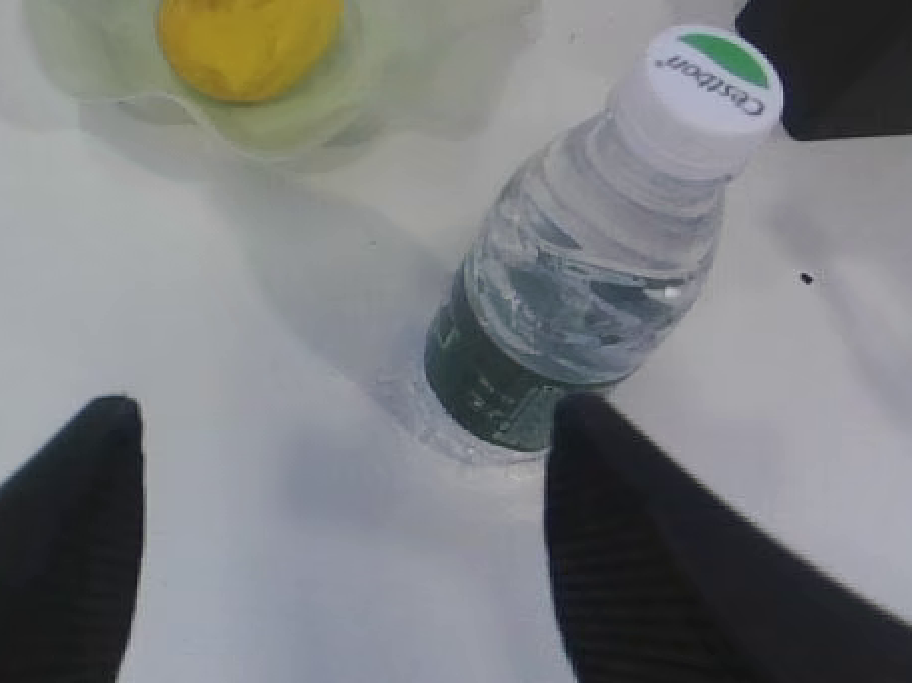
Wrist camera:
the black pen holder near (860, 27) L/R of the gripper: right
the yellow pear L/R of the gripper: left
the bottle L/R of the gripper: right
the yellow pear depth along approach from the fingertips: 10.3 inches
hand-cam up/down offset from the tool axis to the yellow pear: 0.6 inches up
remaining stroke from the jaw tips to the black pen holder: 11.7 inches
